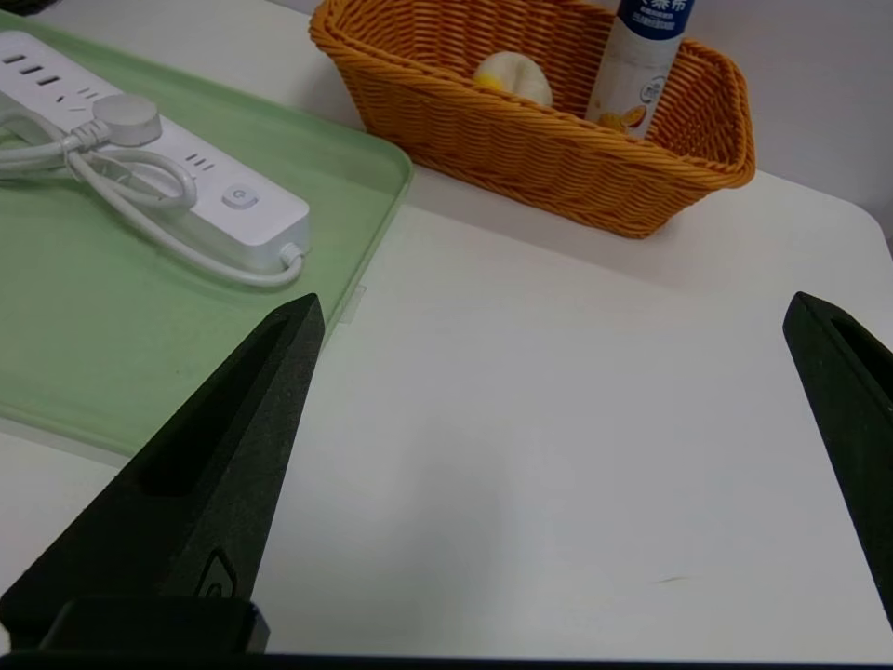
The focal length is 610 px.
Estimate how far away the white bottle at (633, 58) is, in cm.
42.5
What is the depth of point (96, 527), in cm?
7.2
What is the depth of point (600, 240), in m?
0.441
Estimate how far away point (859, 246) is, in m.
0.526
